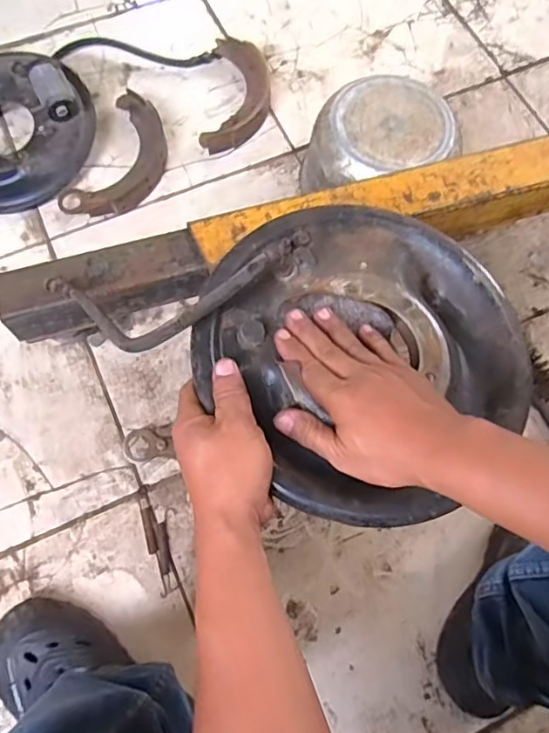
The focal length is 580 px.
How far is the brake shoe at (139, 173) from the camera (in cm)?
90.2
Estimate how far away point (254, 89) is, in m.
0.92
